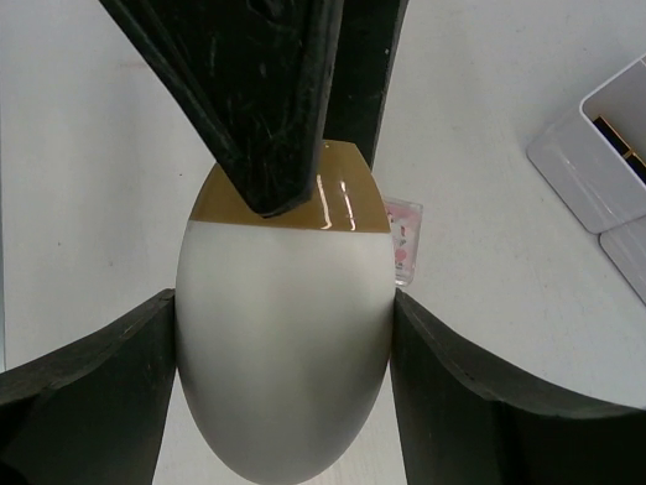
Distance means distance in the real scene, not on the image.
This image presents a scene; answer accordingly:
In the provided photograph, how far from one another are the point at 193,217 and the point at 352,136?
61 mm

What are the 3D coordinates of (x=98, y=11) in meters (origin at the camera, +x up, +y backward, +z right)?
(0.185, -0.382, -0.180)

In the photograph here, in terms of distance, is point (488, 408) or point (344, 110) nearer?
point (488, 408)

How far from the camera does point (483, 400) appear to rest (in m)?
0.072

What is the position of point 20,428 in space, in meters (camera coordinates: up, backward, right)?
(-0.025, -0.062, -0.041)

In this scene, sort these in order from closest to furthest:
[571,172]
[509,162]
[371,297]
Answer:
1. [371,297]
2. [571,172]
3. [509,162]

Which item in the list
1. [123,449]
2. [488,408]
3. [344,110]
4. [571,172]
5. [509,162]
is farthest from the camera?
[509,162]

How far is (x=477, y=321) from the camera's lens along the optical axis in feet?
1.194

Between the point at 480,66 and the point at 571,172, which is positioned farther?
the point at 480,66

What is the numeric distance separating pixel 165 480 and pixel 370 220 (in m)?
0.253

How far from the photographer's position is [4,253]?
1.041ft

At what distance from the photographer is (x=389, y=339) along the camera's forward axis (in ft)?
0.446

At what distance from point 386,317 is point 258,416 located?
0.144 feet

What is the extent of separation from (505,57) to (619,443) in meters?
0.458

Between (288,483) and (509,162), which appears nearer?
(288,483)

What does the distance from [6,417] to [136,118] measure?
0.339 metres

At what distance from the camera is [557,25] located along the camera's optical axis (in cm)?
46.3

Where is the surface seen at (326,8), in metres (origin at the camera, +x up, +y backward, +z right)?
(0.039, -0.082, 0.000)

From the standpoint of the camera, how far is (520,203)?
400 mm

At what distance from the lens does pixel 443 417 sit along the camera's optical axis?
0.090 meters

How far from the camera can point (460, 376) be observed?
84 mm

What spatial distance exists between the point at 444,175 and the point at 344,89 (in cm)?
25.8

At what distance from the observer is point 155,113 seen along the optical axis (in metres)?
0.366
